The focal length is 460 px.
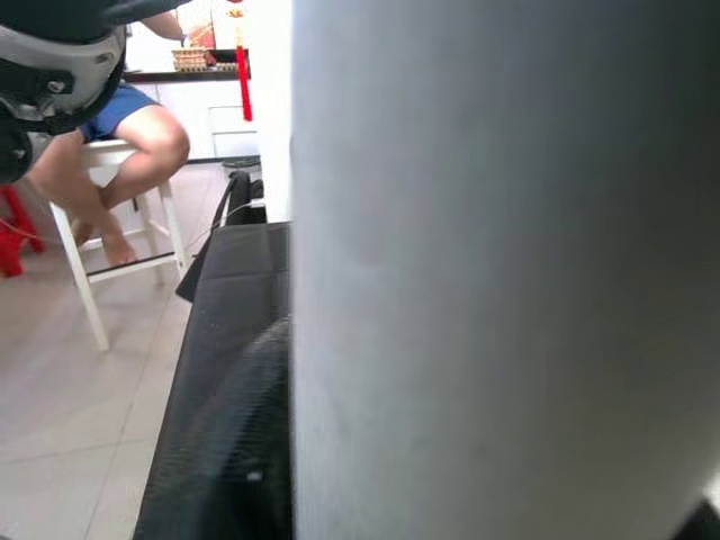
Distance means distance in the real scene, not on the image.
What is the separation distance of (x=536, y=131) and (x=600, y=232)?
0.012 meters

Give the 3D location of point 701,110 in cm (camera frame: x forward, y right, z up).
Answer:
(4.0, 3.0, 1.4)

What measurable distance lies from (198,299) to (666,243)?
0.395 metres

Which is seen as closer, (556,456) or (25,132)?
(556,456)

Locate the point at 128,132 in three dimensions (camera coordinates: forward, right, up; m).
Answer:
(1.176, -0.604, 0.354)

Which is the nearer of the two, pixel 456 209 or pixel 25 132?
pixel 456 209

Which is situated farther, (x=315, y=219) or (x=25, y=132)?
(x=25, y=132)

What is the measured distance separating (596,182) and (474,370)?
23 millimetres

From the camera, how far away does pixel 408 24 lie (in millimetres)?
42

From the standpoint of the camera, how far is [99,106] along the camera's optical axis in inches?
8.92

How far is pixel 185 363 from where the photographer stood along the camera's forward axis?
323 millimetres

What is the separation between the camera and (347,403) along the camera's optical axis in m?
0.057

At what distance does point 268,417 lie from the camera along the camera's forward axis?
0.224 feet

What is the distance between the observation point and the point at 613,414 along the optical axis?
53 mm

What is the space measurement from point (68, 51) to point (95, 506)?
3.330 feet

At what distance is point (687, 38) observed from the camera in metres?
0.039

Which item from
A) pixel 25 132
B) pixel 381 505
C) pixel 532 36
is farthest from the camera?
pixel 25 132

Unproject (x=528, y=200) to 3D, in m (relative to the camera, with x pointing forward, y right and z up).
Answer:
(0.045, 0.016, 0.007)

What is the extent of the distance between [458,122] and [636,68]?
16mm

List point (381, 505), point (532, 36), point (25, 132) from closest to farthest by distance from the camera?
1. point (532, 36)
2. point (381, 505)
3. point (25, 132)

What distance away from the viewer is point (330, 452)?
61mm

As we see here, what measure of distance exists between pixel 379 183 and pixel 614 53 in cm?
2.4

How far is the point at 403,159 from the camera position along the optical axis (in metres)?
0.046
